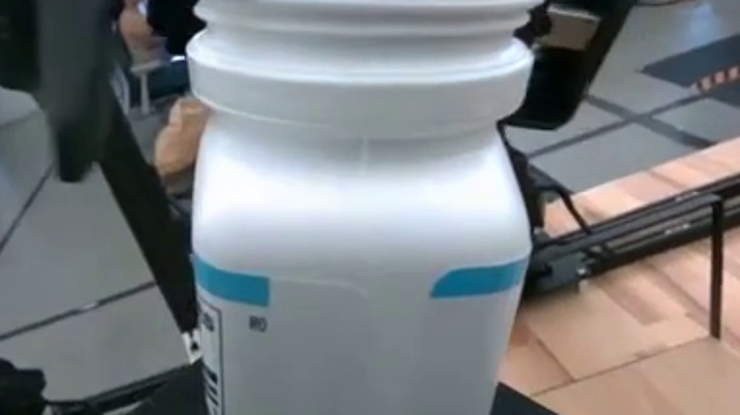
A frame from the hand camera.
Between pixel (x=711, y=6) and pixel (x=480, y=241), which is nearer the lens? Pixel (x=480, y=241).
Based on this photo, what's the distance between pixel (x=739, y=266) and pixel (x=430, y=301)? Approx. 75.5 centimetres.
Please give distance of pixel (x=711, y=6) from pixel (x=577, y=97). Approx. 458.5 centimetres.
